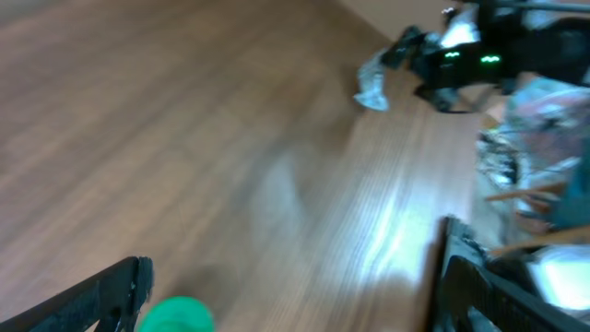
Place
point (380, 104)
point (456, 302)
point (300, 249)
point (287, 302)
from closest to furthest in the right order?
point (456, 302), point (287, 302), point (300, 249), point (380, 104)

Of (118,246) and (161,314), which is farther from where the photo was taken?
(118,246)

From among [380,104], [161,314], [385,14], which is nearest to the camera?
[161,314]

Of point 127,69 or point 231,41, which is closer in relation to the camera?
point 127,69

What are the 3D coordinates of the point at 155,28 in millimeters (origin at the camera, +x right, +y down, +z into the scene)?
(-234, -232, 495)

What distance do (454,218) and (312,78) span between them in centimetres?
37.1

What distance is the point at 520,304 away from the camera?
64mm

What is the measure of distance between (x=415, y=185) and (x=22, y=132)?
60.3 cm

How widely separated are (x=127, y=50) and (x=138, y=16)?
79 mm

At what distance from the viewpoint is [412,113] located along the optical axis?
663 millimetres

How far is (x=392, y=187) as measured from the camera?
0.545m

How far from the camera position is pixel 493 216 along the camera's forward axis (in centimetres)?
166.0

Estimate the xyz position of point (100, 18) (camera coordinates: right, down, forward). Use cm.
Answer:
(-30.5, -23.2, 46.3)

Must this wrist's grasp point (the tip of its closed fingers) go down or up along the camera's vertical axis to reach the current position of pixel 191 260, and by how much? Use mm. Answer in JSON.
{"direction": "down", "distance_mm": 81}

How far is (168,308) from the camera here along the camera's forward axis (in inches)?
10.32

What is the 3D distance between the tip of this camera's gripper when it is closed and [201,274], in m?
0.307

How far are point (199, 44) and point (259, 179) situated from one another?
265 millimetres

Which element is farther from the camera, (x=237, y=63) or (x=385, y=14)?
(x=385, y=14)

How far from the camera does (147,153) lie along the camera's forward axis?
0.402m

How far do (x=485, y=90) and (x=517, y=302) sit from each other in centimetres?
83.7

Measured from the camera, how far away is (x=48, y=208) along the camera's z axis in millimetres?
332

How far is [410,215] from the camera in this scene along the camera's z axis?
1.751 ft

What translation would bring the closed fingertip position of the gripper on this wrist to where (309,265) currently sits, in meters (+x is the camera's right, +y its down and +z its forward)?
(0.021, 0.105, 0.326)

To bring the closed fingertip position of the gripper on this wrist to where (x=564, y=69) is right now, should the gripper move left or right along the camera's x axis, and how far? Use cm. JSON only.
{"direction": "right", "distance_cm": 27.0}

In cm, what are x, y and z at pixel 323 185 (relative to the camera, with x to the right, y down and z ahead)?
(4.5, 3.1, 48.8)

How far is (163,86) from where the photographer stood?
17.87 inches

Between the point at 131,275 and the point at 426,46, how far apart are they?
468 millimetres
